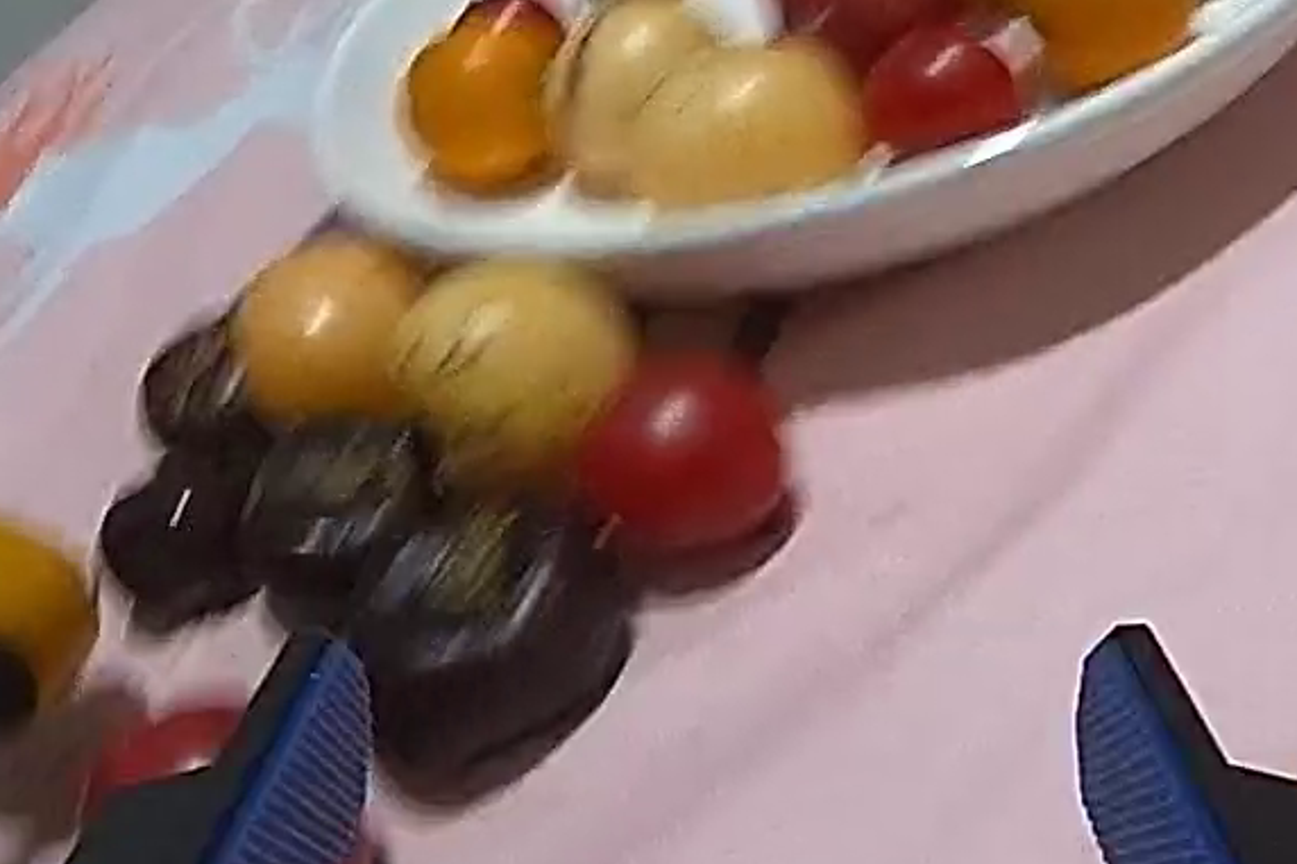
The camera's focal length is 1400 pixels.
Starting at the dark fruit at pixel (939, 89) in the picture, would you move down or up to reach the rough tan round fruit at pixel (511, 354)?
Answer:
down
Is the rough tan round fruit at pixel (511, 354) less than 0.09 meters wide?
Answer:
yes
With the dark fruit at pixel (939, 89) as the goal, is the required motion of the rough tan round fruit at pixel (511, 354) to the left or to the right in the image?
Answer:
right
